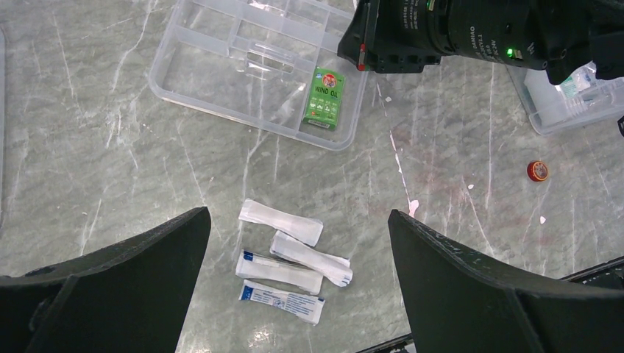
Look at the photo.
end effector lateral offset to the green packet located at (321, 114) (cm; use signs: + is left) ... -1.5
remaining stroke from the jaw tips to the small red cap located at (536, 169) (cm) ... 17.8
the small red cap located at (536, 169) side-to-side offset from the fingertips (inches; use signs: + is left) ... -11.2
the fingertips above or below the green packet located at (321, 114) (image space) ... below
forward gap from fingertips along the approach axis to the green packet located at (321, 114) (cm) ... 17.8
